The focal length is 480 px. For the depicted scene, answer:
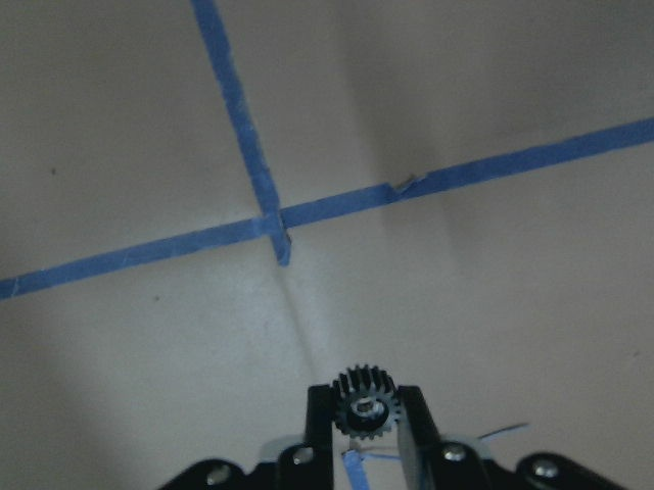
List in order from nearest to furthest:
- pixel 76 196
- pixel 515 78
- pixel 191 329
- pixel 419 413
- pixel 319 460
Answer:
pixel 319 460 → pixel 419 413 → pixel 515 78 → pixel 76 196 → pixel 191 329

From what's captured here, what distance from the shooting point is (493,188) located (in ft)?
0.681

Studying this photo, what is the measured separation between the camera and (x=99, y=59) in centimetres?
19.7

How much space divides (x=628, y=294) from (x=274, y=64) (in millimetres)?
192

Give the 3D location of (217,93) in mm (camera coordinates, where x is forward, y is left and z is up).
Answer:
(200, 47, 64)

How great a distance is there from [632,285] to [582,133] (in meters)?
0.078

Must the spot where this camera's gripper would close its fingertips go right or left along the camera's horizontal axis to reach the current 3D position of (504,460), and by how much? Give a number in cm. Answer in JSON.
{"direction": "right", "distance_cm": 2.7}

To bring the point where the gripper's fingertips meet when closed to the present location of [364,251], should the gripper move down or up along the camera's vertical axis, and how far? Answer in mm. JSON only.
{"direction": "up", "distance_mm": 55}

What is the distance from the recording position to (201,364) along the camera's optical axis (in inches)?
9.80

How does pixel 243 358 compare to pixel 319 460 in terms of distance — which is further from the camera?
pixel 243 358

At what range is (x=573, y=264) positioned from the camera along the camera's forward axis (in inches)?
8.59

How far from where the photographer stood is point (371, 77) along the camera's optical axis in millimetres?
194

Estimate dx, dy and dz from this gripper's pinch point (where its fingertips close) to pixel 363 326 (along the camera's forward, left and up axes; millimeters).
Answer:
(75, -5, 17)

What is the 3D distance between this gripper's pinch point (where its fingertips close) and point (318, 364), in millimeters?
87

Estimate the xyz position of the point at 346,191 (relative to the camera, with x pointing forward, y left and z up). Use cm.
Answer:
(21.2, -0.8, 2.4)

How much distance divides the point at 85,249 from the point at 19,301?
50mm

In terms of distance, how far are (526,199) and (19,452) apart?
313mm

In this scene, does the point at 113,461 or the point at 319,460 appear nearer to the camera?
the point at 319,460

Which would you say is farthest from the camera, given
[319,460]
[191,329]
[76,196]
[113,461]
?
[113,461]

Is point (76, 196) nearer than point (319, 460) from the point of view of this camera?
No

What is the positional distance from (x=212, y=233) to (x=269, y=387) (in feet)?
0.293

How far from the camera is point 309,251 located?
8.77 inches

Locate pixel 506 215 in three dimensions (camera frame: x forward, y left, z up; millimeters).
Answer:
(212, -79, 13)

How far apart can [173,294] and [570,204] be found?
190 millimetres

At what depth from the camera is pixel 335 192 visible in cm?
21.2

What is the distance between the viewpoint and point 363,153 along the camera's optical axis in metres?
0.205

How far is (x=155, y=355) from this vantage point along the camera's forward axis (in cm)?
24.8
